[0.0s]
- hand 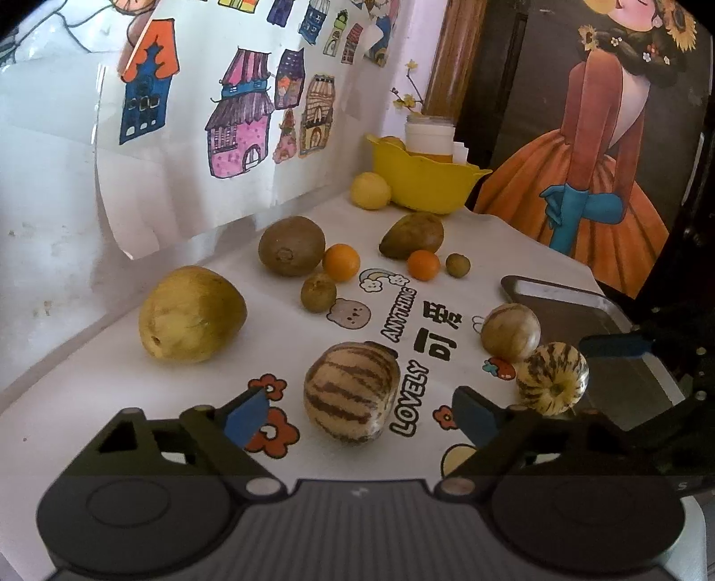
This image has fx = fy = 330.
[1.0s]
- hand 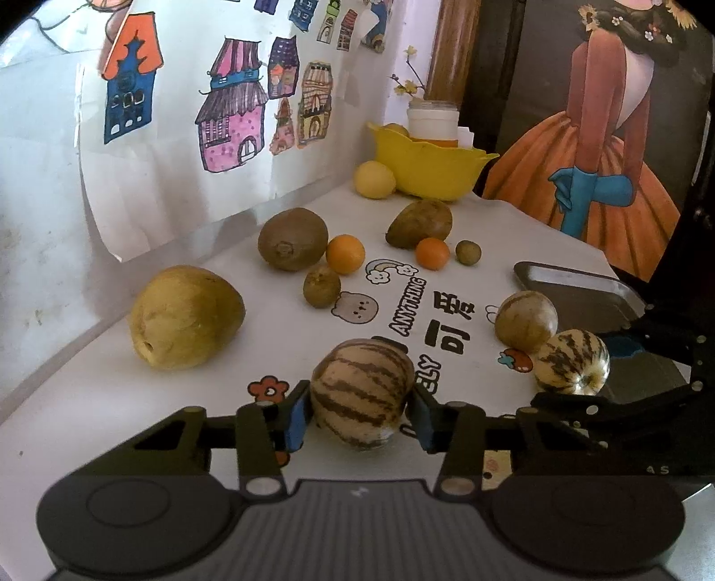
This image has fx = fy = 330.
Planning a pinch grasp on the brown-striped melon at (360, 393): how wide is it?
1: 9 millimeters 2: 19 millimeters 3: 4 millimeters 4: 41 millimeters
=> 4
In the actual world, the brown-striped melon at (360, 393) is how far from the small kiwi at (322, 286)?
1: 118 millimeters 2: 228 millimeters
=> 1
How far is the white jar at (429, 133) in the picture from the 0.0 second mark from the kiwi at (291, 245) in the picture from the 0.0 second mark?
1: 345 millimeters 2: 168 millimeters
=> 1
